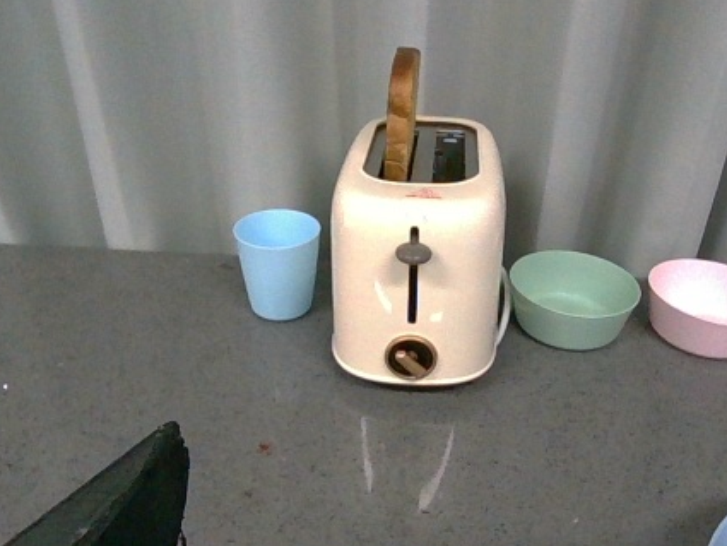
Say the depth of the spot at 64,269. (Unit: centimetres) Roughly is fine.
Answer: About 73 centimetres from the camera.
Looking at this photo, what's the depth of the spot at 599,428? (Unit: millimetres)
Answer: 510 millimetres from the camera.
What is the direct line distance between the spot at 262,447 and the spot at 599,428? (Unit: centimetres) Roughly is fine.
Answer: Looks like 25 centimetres.
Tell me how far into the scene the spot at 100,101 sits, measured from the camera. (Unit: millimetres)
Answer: Around 665 millimetres.
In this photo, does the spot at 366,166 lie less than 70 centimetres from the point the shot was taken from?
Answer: yep
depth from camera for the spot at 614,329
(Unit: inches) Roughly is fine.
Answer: Looks like 23 inches.
